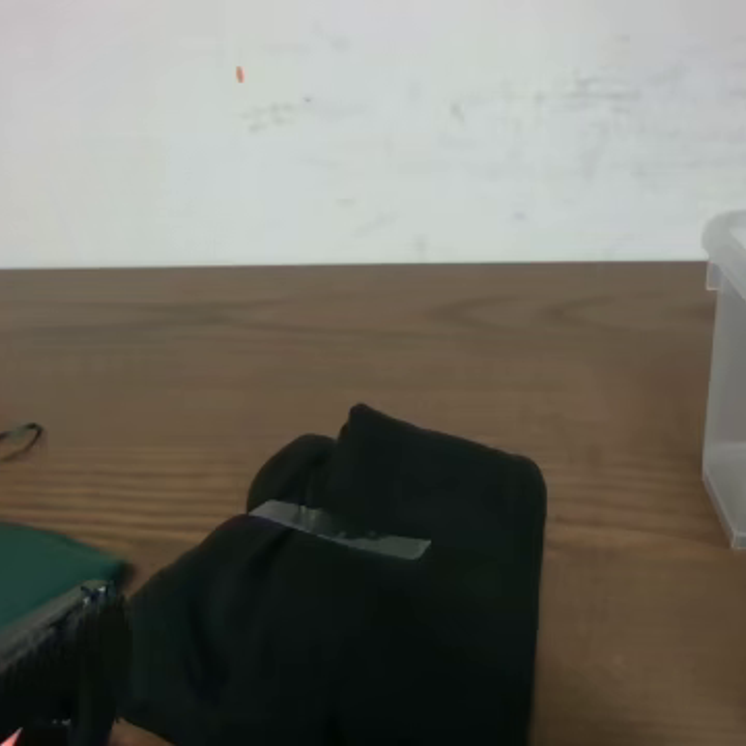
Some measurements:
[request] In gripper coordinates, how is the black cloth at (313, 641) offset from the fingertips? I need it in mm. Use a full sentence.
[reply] The fingertips will meet the black cloth at (313, 641) after a gripper-frame move of 41 mm to the left, 108 mm down and 92 mm forward.
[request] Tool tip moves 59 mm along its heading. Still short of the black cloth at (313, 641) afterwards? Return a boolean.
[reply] true
